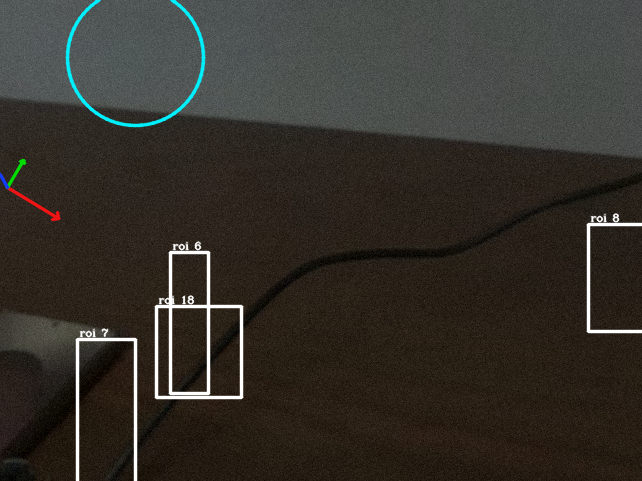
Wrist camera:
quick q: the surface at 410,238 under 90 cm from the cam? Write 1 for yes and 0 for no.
1
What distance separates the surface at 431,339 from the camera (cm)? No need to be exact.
39
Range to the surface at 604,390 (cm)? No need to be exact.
35
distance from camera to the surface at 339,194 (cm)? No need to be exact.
53
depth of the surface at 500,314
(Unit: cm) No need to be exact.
41
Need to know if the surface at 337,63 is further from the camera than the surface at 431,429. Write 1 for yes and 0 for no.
1
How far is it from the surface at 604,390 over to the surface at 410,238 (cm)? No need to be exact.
17
